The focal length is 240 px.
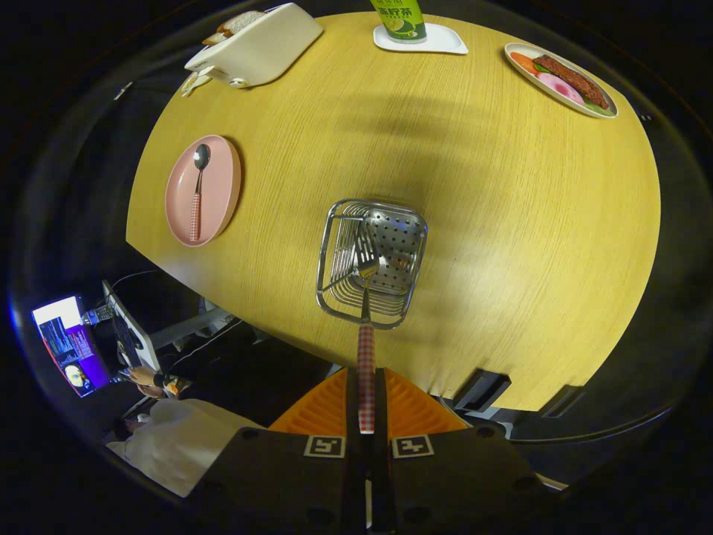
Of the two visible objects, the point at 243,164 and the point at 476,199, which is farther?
the point at 243,164

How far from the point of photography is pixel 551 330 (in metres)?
0.220

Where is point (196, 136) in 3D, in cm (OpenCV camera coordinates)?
(-32.2, -30.2, 33.3)

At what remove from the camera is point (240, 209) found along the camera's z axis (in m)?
0.326

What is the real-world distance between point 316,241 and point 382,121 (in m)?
0.191

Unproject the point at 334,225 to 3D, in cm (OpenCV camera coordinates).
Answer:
(-2.6, -5.7, 28.5)

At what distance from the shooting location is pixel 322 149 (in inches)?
10.68

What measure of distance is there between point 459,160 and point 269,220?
253mm

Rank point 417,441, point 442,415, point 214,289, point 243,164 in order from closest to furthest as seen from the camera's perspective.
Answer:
point 417,441 → point 442,415 → point 243,164 → point 214,289

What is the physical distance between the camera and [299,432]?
0.236ft

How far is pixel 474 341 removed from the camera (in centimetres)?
25.4

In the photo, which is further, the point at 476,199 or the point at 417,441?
the point at 476,199

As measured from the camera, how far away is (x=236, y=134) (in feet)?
1.002

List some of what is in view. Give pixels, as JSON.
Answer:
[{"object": "toaster", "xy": [255, 44]}, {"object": "green carton", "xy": [399, 18]}, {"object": "fork", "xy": [365, 327]}]

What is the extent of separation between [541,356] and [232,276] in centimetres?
46.6

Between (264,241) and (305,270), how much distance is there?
80 mm

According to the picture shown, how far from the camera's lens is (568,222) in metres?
0.196

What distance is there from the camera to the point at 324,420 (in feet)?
0.268
